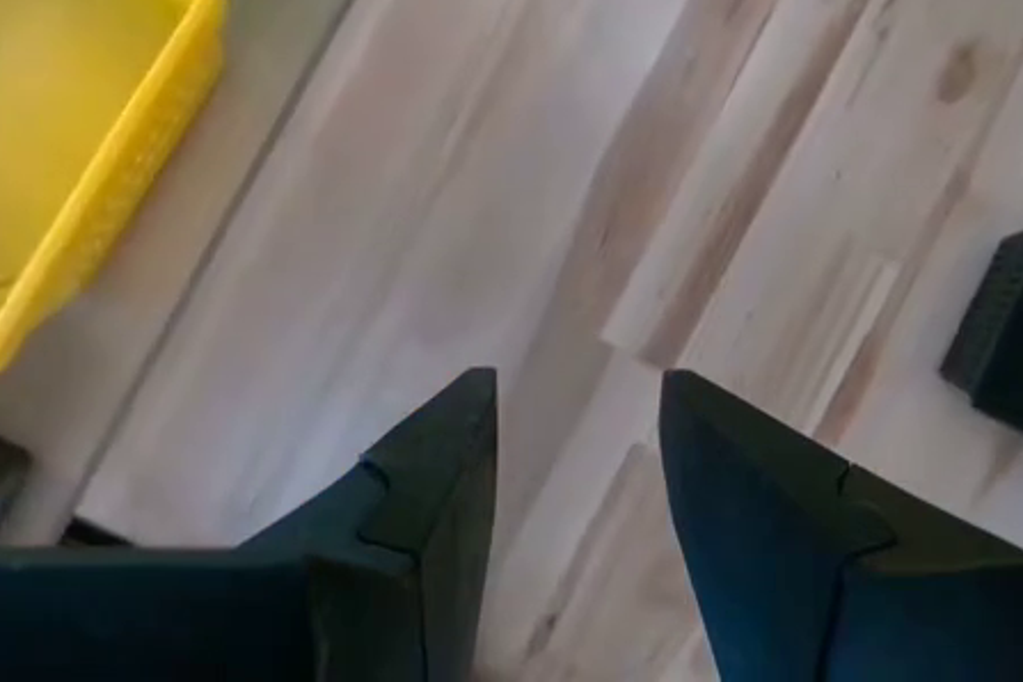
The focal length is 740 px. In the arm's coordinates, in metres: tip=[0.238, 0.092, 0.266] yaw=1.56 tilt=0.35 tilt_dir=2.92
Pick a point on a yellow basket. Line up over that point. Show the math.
Yellow basket: pixel (3, 19)
Going straight down, the gripper lands at: (505, 308)
Offset right in the picture ≈ -0.164 m
Offset up in the picture ≈ 0.099 m
Picture right, in the arm's axes = (cos(yaw), sin(yaw)) = (cos(1.56), sin(1.56)) = (0.011, 1.000)
Picture up, in the arm's axes = (-sin(yaw), cos(yaw)) = (-1.000, 0.011)
Move = offset right × picture right + offset up × picture up = -0.164 × (0.011, 1.000) + 0.099 × (-1.000, 0.011) = (-0.101, -0.163) m
New position = tip + move = (0.238, 0.092) + (-0.101, -0.163) = (0.137, -0.071) m
Distance to move = √((-0.101)² + (-0.163)²) = 0.192 m
Lined up already (within 0.02 m)? 0.192 ≥ 0.02, so no
